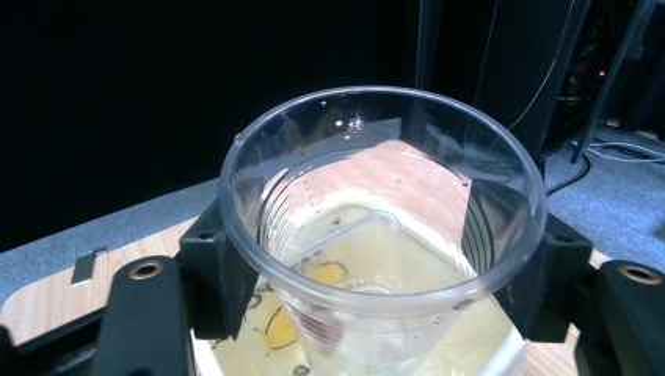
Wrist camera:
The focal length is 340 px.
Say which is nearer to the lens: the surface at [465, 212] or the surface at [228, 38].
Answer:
The surface at [465, 212].
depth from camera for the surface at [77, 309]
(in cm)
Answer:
37.4 cm.
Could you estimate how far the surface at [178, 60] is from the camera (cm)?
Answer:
102.2 cm.
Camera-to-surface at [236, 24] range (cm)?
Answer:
105.5 cm.
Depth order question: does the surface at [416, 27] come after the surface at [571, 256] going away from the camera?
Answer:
Yes.
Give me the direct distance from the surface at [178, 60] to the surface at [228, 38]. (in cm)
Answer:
16.7 cm.
